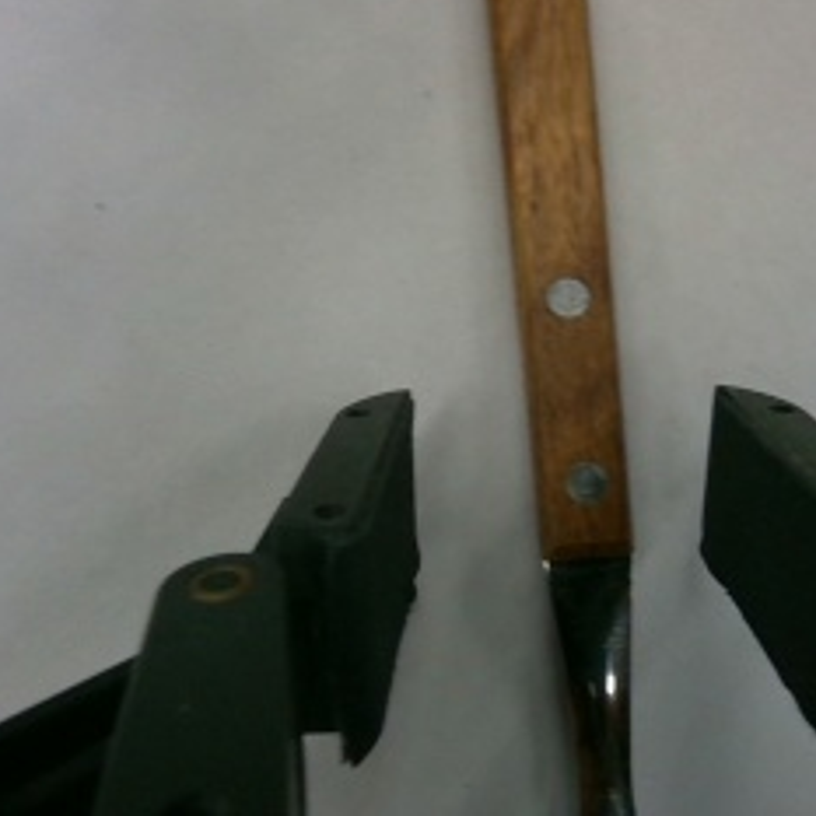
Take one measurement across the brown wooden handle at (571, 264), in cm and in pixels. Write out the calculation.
Actual span ≈ 1.3 cm
Edge pixels: (516, 269), (606, 261)
Apparent span = √((606 − 516)² + (269 − 261)²) = 90 px
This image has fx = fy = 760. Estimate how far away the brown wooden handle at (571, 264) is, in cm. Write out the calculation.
Depth = focal length × actual span / apparent span = 760 × 1.3 / 90 = 11.0 cm
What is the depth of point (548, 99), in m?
0.115
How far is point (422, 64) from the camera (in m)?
0.125
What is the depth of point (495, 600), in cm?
11.6
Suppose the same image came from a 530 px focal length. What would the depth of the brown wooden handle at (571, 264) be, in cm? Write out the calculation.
Depth = focal length × actual span / apparent span = 530 × 1.3 / 90 = 7.7 cm
